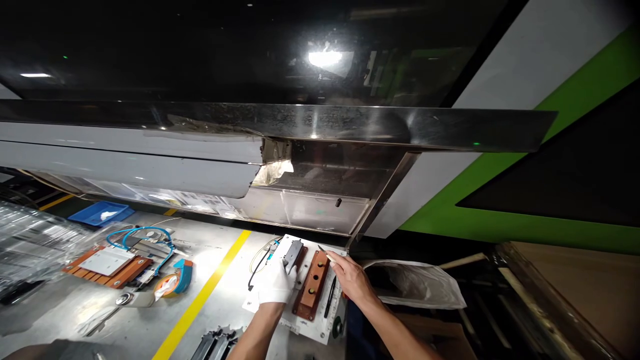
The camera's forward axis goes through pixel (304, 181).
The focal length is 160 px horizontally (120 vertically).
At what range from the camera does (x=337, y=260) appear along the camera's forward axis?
414mm

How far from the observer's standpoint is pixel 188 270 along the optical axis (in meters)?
0.709

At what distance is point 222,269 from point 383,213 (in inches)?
31.27

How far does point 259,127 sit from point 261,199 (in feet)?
1.421

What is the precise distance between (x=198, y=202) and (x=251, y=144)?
0.708 metres

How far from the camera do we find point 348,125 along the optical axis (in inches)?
5.53

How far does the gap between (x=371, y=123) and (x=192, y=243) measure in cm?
109.0

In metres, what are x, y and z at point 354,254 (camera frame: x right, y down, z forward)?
(0.492, 0.954, 1.549)

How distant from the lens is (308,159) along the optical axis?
0.914 metres

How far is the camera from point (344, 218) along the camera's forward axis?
1.845 ft

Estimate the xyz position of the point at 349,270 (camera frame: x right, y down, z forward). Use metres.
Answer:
(0.107, 0.282, 0.376)

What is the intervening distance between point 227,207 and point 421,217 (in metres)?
0.844

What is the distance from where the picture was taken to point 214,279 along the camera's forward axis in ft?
2.317

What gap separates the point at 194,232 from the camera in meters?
0.891

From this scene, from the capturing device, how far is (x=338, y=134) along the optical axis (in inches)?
5.71

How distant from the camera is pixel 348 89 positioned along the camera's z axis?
1.189m

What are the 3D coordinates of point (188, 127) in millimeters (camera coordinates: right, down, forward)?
(-122, -76, 166)

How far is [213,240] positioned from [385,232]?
866 millimetres
